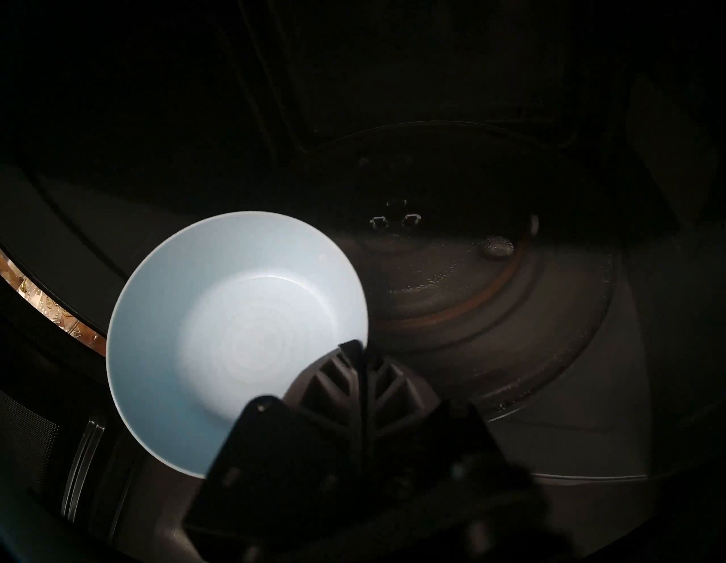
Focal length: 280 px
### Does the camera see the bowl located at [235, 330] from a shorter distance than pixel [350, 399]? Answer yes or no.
No

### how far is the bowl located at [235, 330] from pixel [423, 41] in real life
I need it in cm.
Around 33.3 centimeters

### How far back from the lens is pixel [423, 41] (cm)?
Around 26.3 centimeters

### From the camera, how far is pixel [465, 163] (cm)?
Around 25.9 centimeters

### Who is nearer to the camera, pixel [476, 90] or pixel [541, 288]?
Pixel [541, 288]

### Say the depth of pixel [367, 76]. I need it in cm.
Around 30.6 centimeters

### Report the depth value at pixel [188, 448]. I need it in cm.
Around 11.1 centimeters

